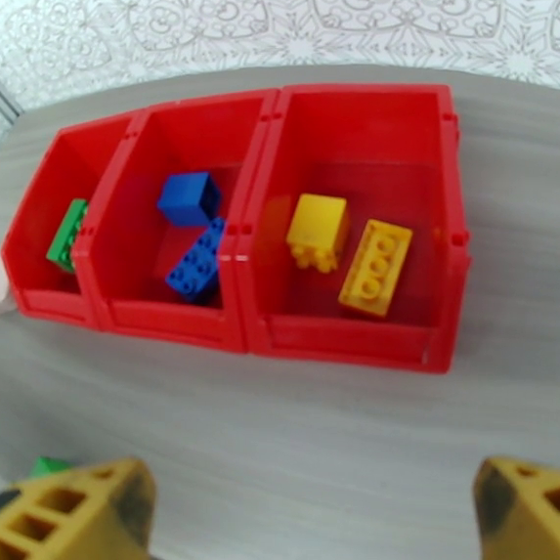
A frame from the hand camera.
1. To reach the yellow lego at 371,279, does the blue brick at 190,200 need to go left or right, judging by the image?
right
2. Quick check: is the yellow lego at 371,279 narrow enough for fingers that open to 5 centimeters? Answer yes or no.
yes
